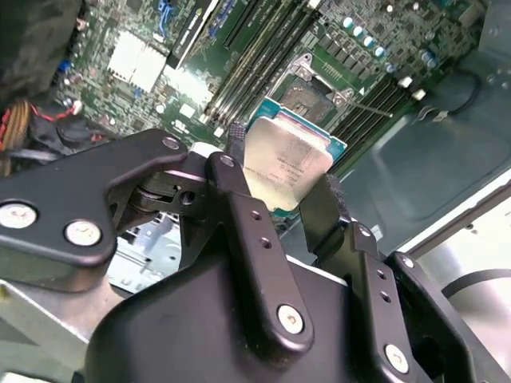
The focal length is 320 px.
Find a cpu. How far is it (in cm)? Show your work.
Pixel: (287, 159)
Endpoints: (245, 138), (315, 181)
Size in the image = sqrt((315 - 245)**2 + (181 - 138)**2) = 82 px
True size ~ 3.9 cm
Distance from the camera = focal length * true size / size in the image = 320 * 3.9 / 82 = 15.2 cm
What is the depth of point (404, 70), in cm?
29.8
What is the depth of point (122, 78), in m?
0.311
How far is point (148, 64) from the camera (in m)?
0.300
